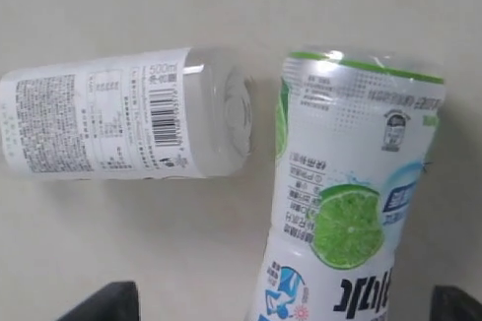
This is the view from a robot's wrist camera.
> If this photo were flipped top to bottom, would the lime-marked bottle at (350, 231) appear to the right or left of the barcode-labelled bottle at (119, 113)?
Right.
> To shove the lime-marked bottle at (350, 231) toward the middle of the image, which side of it do you press on, right or left?
Right.
> If y counts upward from the bottom of the image, does max(y of the barcode-labelled bottle at (119, 113), y of the lime-marked bottle at (350, 231)) equal the y of the barcode-labelled bottle at (119, 113)?
Yes.
> If this image loads line by line from the top down, which of the barcode-labelled bottle at (119, 113) or the lime-marked bottle at (350, 231) appears on screen first?
The barcode-labelled bottle.
